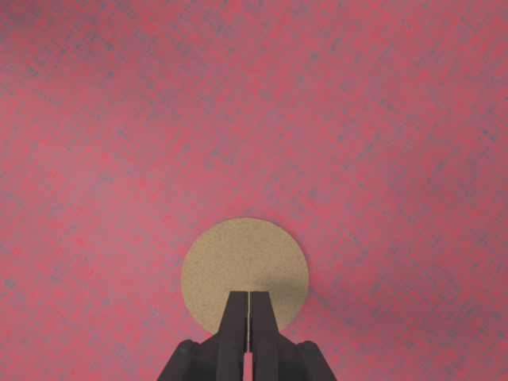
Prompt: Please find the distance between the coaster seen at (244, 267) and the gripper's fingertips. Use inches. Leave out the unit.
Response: 1.1

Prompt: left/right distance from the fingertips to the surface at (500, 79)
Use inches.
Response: 6.7 to the right

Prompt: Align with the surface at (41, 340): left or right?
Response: left

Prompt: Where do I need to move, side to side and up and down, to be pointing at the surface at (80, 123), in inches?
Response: 4.2 to the left, 4.1 up

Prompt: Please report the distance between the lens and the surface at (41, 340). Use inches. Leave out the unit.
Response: 5.8

